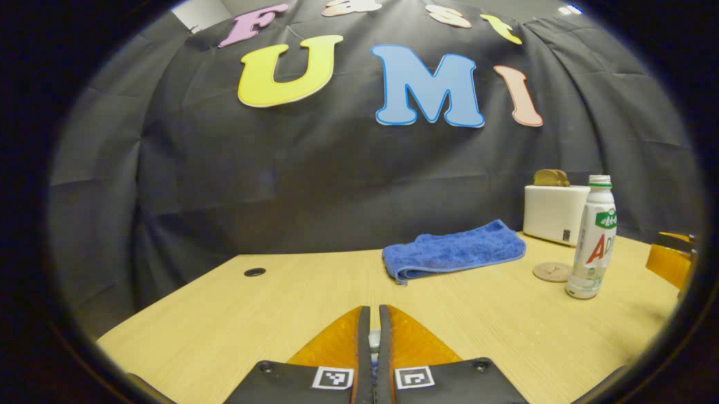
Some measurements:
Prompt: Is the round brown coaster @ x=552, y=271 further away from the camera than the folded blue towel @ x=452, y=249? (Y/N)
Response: N

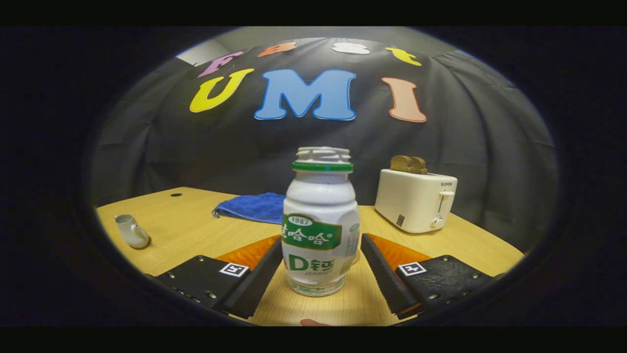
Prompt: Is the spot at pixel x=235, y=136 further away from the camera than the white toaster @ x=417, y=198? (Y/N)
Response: Y

